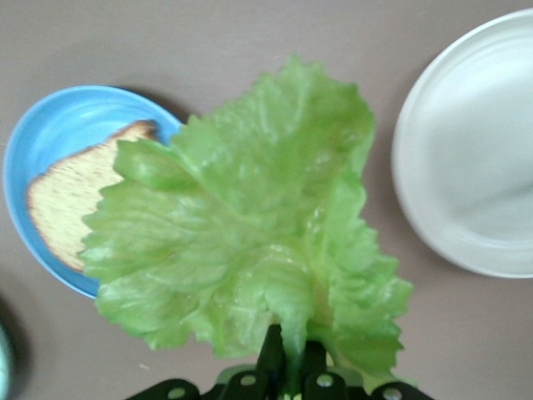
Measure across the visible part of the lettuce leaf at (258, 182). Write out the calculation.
Physical size ≈ 11.0 cm
Edge pixels: (231, 356), (276, 75)
Size in pixels = sqrt((276 - 231)^2 + (356 - 75)^2) = 285 px
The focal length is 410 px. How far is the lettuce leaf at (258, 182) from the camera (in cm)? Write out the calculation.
Distance = focal length * physical size / size in pixels = 410 * 11.0 / 285 = 15.8 cm
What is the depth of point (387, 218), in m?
0.356
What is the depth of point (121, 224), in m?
0.153
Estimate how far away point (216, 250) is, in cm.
15.5
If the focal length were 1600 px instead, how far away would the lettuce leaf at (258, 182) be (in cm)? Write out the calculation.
Distance = focal length * physical size / size in pixels = 1600 * 11.0 / 285 = 61.8 cm
